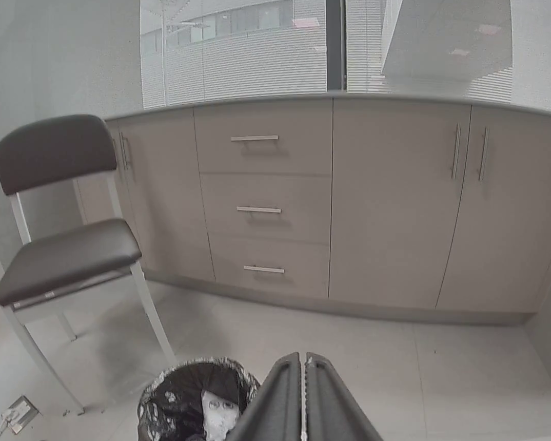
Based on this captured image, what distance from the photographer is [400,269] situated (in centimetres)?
78.3

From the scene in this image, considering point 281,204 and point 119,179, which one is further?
point 119,179

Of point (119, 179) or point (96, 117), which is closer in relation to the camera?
point (96, 117)

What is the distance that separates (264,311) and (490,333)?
0.894 metres

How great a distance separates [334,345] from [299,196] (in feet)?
1.714

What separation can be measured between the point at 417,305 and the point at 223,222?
0.732 meters

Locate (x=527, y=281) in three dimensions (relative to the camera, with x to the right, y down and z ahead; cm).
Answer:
(83.0, 20.6, 64.4)

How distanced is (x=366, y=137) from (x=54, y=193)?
1.355m

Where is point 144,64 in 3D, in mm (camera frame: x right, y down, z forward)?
(-828, -960, 1425)

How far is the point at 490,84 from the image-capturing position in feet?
2.729

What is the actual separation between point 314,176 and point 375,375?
64.0cm

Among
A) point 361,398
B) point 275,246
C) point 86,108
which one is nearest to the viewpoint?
point 361,398

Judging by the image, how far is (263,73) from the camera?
122.8 cm

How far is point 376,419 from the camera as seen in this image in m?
0.577

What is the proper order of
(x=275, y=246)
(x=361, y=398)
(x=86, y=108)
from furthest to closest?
(x=86, y=108) → (x=275, y=246) → (x=361, y=398)

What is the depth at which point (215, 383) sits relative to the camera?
1.765ft

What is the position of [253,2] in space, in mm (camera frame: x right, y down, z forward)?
(-126, -1073, 1085)

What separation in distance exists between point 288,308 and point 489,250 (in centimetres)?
76.8

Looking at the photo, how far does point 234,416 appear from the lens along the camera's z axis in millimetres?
499

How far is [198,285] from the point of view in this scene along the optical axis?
118.9 centimetres

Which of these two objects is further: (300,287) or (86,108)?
(86,108)

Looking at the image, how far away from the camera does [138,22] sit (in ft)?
4.307

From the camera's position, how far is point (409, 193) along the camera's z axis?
691 millimetres
